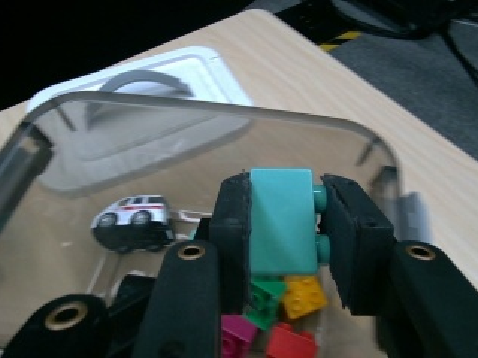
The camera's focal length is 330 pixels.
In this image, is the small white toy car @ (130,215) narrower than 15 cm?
yes

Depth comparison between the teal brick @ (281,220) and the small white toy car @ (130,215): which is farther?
the small white toy car

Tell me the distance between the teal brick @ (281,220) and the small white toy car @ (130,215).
~7.9 in

